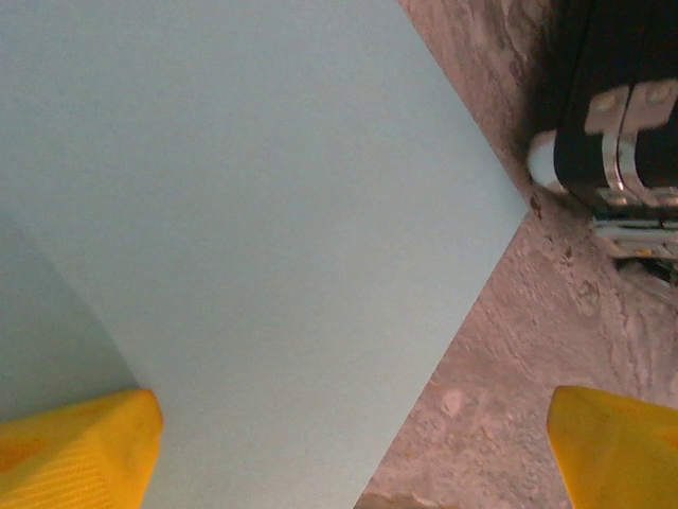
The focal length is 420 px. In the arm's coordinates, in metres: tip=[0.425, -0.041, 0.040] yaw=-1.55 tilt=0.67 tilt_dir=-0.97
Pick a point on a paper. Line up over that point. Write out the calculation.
Paper: pixel (266, 212)
Spot straight below the gripper: (298, 374)
Offset right in the image ≈ -0.008 m
Offset up in the image ≈ 0.045 m
Image right, in the arm's axes = (cos(yaw), sin(yaw)) = (cos(-1.55), sin(-1.55)) = (0.021, -1.000)
Image up, in the arm's axes = (-sin(yaw), cos(yaw)) = (1.000, 0.021)
Move = offset right × image right + offset up × image up = -0.008 × (0.021, -1.000) + 0.045 × (1.000, 0.021) = (0.045, 0.009) m
Goal = tip + move = (0.425, -0.041) + (0.045, 0.009) = (0.470, -0.032) m
Length of the move = √(0.045² + 0.009²) = 0.046 m
Lined up already (within 0.02 m)? 0.046 ≥ 0.02, so no
